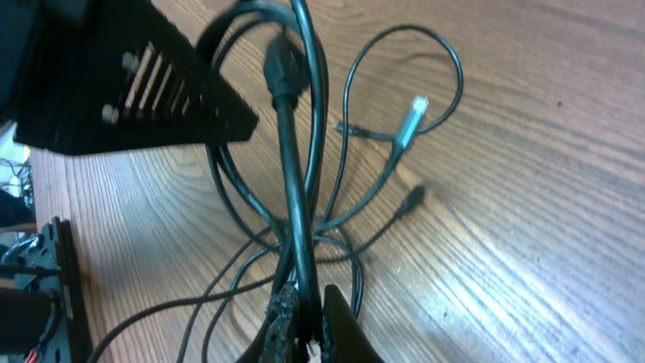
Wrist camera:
Q: The metal-tipped plug at x=404, y=139 sideways from the fingers: how far?
A: left: 8cm
B: right: 8cm
A: B
Q: How far forward, along the gripper's axis, is the metal-tipped plug at x=404, y=139 from the tips of the jaws?
A: 11cm
B: 22cm
A: B
